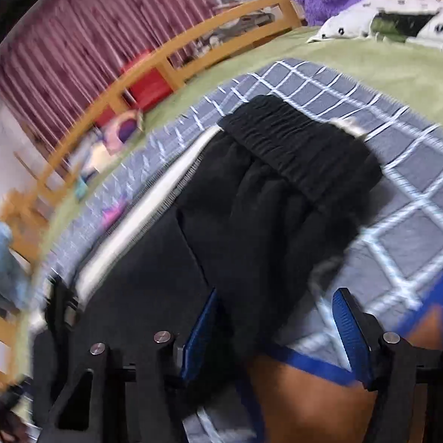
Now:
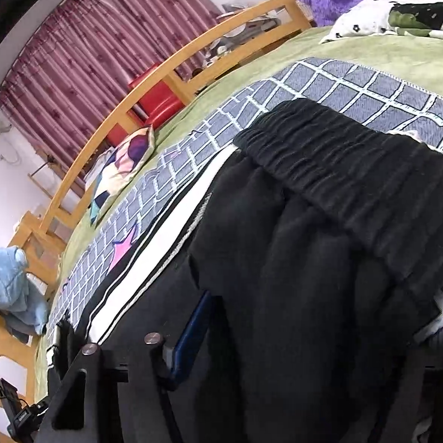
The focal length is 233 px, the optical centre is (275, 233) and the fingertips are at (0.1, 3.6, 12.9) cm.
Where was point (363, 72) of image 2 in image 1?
[329, 73]
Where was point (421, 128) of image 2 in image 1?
[361, 117]
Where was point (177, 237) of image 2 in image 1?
[169, 194]
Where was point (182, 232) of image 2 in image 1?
[173, 191]
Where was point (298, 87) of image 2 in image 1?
[274, 82]
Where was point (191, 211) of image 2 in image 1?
[182, 174]
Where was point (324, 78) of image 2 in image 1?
[297, 77]
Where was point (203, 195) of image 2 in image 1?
[192, 161]
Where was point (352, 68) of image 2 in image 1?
[321, 69]
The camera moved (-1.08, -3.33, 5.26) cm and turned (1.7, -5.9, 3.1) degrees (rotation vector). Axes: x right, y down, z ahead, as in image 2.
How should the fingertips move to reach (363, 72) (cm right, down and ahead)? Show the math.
In image 1: (329, 73)
Lens distortion: too large to triangulate
Estimated depth ≈ 20.0 cm
Right of the camera ≈ 9.9 cm
Down from the camera ≈ -17.9 cm
From the fingertips = (right, down, depth) − fingertips = (9.9, -17.9, 20.0) − (0.1, 3.6, 12.9) = (9.8, -21.5, 7.1) cm
Between the fingers? no
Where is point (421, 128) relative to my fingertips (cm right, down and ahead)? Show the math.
In image 1: (361, 117)
Lens distortion: too large to triangulate
Estimated depth ≈ 13.4 cm
Right of the camera ≈ 10.8 cm
Down from the camera ≈ -7.7 cm
From the fingertips = (right, down, depth) − fingertips = (10.8, -7.7, 13.4) − (0.1, 3.6, 12.9) = (10.7, -11.3, 0.5) cm
Between the fingers? no
